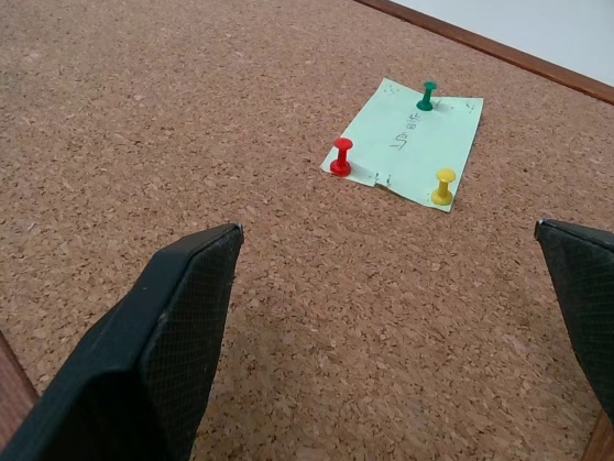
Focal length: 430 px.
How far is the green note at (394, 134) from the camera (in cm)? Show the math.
Actual size: about 5.1 cm
Edge pixels: (351, 121), (468, 156)
Size in pixels = sqrt((468 - 351)^2 + (156 - 121)^2) = 122 px
Distance from the camera = focal length * actual size / size in pixels = 430 * 5.1 / 122 = 18.0 cm
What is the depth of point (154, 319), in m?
0.063
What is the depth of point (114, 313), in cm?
6.4
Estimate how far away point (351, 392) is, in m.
0.103
